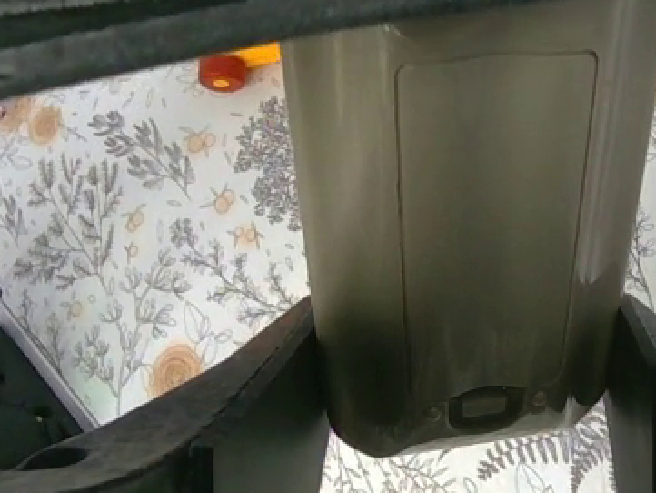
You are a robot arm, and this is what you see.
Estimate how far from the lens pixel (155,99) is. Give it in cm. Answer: roughly 53.0 centimeters
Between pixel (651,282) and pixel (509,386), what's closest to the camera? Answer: pixel (509,386)
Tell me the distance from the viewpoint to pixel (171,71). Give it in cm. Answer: roughly 52.8 centimeters
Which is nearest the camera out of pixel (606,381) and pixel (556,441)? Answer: pixel (606,381)
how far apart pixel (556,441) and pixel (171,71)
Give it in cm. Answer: roughly 33.6 centimeters
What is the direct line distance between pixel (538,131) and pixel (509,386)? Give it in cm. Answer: roughly 4.4 centimeters
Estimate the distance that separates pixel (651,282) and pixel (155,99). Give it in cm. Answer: roughly 33.7 centimeters
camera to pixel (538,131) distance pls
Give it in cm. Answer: roughly 9.3 centimeters
